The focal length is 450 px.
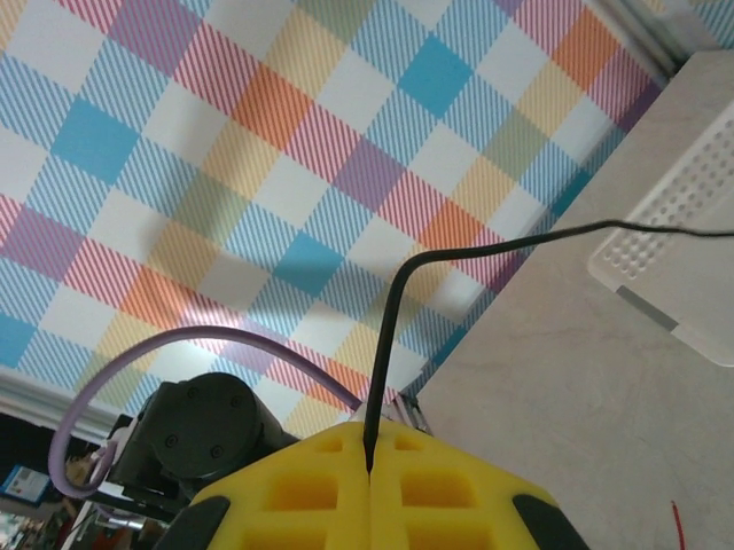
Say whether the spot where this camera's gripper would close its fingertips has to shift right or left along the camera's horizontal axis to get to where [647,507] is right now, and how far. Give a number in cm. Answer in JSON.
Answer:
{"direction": "right", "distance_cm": 27.3}

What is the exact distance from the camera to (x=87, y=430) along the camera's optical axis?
0.741m

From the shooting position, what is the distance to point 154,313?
722mm

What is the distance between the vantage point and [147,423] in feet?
0.814

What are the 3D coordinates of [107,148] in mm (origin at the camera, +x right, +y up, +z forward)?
(-354, 179, 622)

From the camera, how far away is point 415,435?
0.082 meters

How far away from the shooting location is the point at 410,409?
832 millimetres

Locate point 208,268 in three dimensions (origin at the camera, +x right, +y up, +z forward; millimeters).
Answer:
(-243, 13, 712)

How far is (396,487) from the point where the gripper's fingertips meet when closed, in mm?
26

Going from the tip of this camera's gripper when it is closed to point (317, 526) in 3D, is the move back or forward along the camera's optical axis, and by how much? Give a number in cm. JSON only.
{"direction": "back", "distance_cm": 3.4}

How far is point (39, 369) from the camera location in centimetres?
72.1

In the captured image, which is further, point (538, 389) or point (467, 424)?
point (467, 424)

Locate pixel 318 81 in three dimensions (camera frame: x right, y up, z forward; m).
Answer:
(-0.062, 0.279, 0.642)

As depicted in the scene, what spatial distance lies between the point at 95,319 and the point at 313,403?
1.303 ft

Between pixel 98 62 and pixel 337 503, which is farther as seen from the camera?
pixel 98 62

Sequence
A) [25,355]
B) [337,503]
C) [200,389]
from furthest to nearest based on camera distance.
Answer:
[25,355] → [200,389] → [337,503]

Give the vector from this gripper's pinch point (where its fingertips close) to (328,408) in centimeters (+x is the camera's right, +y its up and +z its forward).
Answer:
(-6.4, -21.6, 76.3)

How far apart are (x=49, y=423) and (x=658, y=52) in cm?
113.8

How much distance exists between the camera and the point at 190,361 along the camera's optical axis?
76.3 cm

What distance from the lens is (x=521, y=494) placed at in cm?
6.3

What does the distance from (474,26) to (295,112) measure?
291 mm

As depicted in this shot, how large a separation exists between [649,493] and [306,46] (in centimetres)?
66.6

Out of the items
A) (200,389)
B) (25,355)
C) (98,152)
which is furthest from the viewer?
(25,355)

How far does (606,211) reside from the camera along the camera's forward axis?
658mm

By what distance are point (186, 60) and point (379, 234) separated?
373 millimetres

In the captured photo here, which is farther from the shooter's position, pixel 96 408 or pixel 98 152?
pixel 96 408

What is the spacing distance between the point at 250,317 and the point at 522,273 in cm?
45.9
